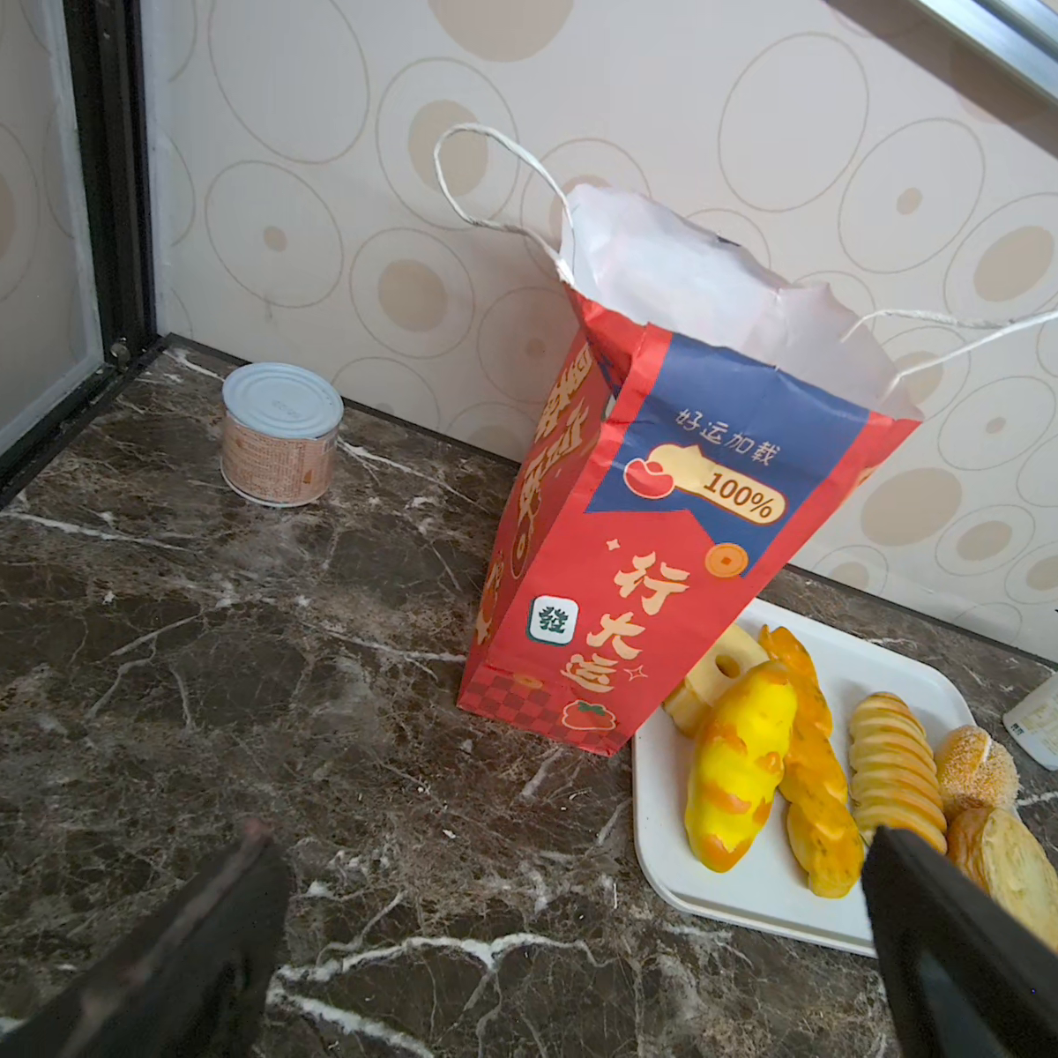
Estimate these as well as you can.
[request] Verify: width of the smooth yellow loaf at <743, 736> > 3 cm? Return a boolean.
[reply] True
[request] Estimate depth: the smooth yellow loaf at <743, 736>. Round it.
[reply] Roughly 37 cm from the viewpoint.
